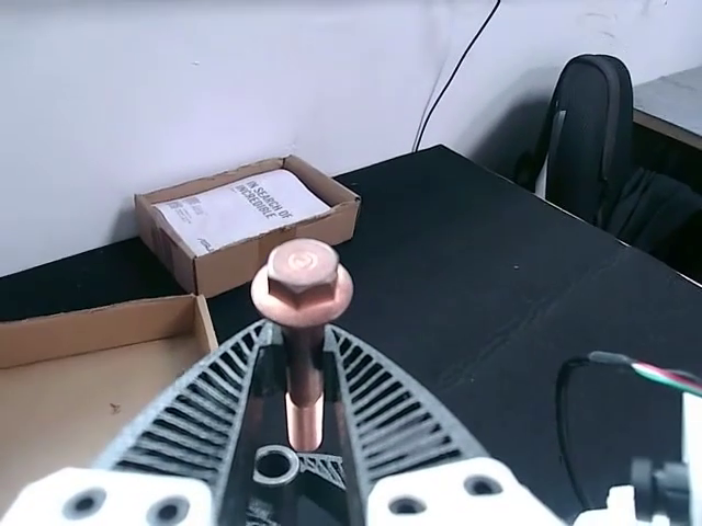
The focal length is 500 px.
Q: Is the spot at pixel <27, 416> at less than 7 in from the camera? (Y/N)
A: N
Q: How far from the camera would you say the spot at pixel <667, 281> is? Answer in a sentence.
A: From where the picture was taken, the spot at pixel <667, 281> is about 24 in away.
Q: how far away is the spot at pixel <670, 447> from the camera in this shot
Answer in a sentence.
A: The z-distance from the camera to the spot at pixel <670, 447> is 16 in.
Q: How far is the spot at pixel <670, 447> away from the spot at pixel <46, 95>? Answer in a sentence.
A: The distance from the spot at pixel <670, 447> to the spot at pixel <46, 95> is 22 in.
Q: Depth check: is the spot at pixel <46, 95> in front of the spot at pixel <480, 207> from the camera's point of view? (Y/N)
A: Y
Q: quick check: the spot at pixel <579, 324> or the spot at pixel <563, 414> closer to cam? Answer in a sentence.
A: Of the spot at pixel <563, 414> and the spot at pixel <579, 324>, the one nearer the lens is the spot at pixel <563, 414>.
